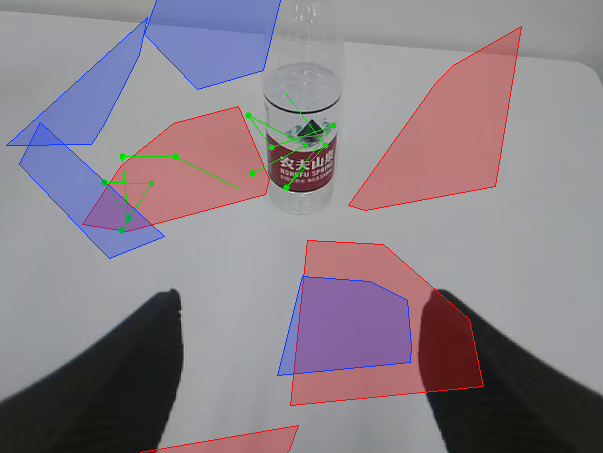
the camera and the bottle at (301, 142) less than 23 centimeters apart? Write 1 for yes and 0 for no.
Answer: 0
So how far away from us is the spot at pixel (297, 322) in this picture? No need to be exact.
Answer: 38 centimeters
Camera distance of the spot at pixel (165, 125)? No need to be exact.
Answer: 53 centimeters
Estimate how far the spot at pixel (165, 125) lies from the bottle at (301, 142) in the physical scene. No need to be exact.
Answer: 22 centimeters
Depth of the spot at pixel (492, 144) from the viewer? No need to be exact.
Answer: 52 centimeters
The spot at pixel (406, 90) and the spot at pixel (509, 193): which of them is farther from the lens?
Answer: the spot at pixel (406, 90)
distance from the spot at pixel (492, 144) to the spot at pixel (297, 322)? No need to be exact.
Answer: 30 centimeters
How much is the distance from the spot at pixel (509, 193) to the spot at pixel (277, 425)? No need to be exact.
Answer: 32 centimeters
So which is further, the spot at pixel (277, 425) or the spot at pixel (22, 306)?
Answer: the spot at pixel (22, 306)
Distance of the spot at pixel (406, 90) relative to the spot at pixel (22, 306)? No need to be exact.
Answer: 47 centimeters
